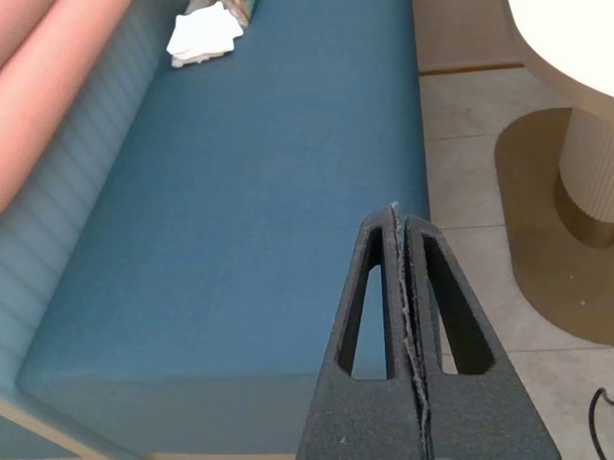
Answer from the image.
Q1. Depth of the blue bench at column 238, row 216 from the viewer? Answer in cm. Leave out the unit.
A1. 78.8

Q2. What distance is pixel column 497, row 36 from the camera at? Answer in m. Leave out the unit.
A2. 1.589

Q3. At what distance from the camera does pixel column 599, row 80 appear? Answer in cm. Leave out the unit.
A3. 36.4

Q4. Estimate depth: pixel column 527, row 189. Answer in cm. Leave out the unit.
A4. 135.3

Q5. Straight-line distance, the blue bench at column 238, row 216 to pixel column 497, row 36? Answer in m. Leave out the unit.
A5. 1.222

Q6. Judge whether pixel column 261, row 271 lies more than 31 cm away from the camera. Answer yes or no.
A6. Yes

